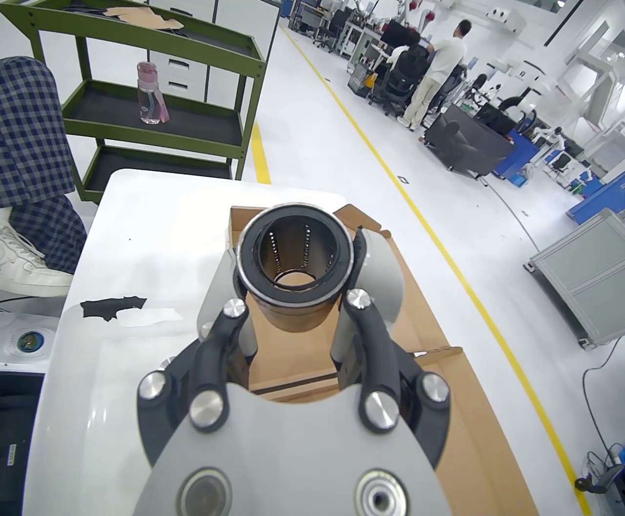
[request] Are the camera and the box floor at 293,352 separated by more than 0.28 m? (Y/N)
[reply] Y
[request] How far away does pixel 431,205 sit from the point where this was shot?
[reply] Around 2.14 m.
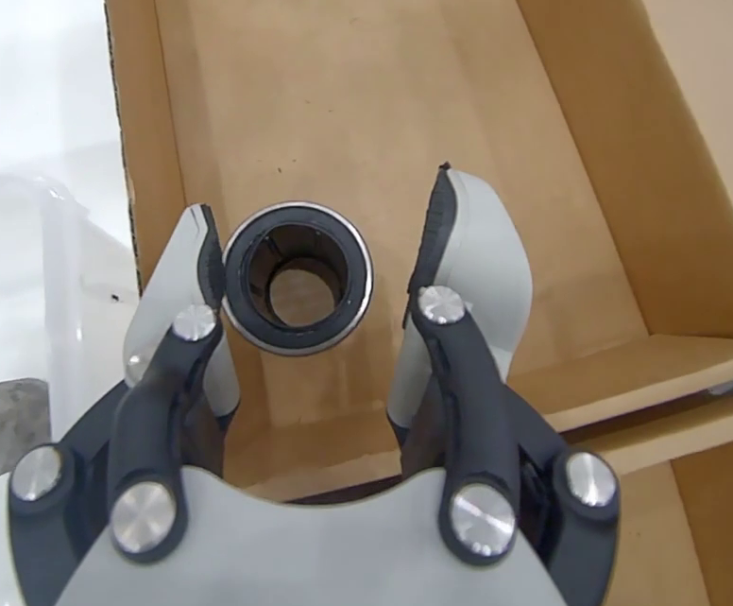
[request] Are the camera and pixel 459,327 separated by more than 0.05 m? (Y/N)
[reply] Y
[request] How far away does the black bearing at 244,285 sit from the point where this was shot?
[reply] Around 0.15 m.
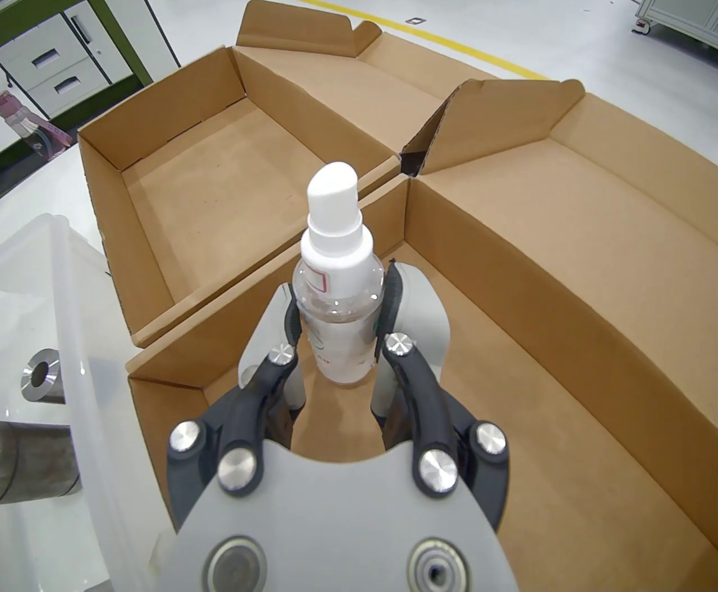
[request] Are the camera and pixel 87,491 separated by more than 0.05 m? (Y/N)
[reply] Y
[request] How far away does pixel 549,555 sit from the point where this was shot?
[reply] Around 0.13 m.
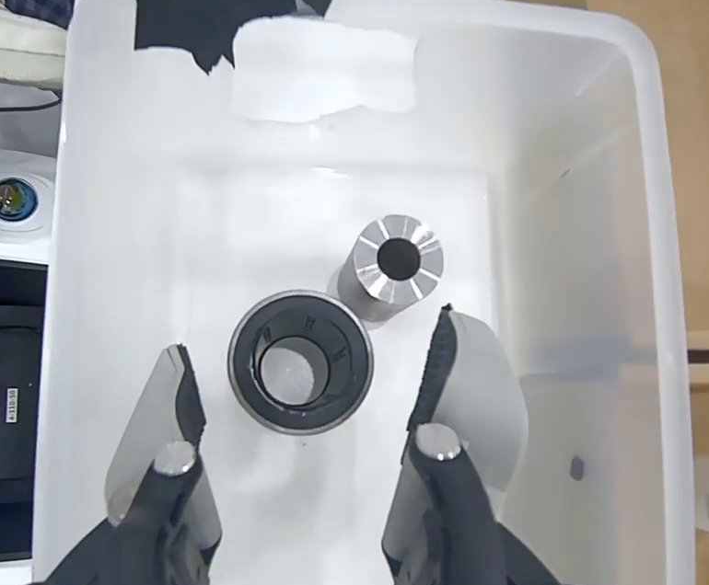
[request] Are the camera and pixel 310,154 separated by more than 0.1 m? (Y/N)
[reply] Y
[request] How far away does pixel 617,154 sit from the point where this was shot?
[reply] Around 0.17 m.
